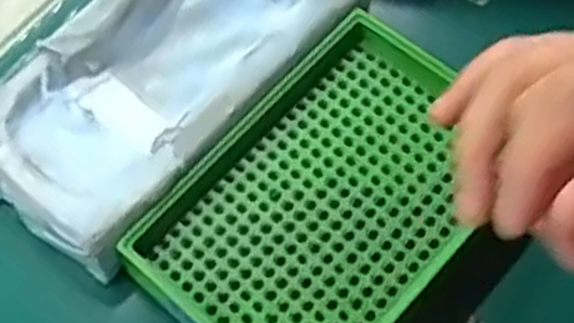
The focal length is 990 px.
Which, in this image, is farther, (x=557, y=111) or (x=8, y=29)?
(x=8, y=29)

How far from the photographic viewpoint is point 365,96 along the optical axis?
0.396 m

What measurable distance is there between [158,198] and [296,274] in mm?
57

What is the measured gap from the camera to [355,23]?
399 mm

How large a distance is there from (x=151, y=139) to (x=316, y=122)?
0.214 ft

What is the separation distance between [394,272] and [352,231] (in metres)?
0.021

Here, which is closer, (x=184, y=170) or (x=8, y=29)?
(x=184, y=170)

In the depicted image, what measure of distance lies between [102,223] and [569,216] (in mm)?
174

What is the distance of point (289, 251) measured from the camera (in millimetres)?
368

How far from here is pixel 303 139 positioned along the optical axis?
38.9 cm

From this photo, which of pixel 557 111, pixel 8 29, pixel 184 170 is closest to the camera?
pixel 557 111

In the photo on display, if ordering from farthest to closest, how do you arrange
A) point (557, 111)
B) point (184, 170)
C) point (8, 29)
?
point (8, 29)
point (184, 170)
point (557, 111)

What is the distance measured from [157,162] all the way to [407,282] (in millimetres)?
99

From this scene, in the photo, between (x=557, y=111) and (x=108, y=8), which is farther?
(x=108, y=8)

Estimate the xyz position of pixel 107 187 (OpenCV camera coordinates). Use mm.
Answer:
(-66, 10, 363)

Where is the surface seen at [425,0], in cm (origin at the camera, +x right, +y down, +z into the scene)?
(6.0, -7.0, 43.7)

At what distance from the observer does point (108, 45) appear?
0.394 meters

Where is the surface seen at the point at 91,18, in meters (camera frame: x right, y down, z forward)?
(-0.080, -0.058, 0.395)

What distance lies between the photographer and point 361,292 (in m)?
0.362

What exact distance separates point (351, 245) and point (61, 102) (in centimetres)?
12.5

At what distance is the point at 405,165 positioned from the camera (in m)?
0.384

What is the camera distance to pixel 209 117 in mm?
375

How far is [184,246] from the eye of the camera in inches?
14.52
